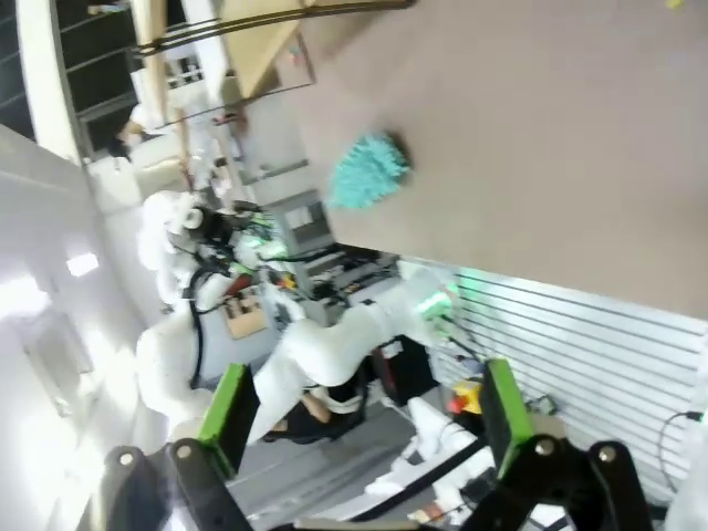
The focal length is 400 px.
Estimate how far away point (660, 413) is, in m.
0.48
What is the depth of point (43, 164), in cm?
289.0
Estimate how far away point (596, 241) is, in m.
0.38
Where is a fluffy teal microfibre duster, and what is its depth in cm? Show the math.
Position in the image: (370, 172)
Endpoints: (345, 156), (385, 196)
Size in the image = sqrt((385 - 345)^2 + (196 - 156)^2) = 57 px
Physical size ≈ 10.5 cm
Distance from the camera = focal length * physical size / size in the image = 400 * 10.5 / 57 = 73.7 cm
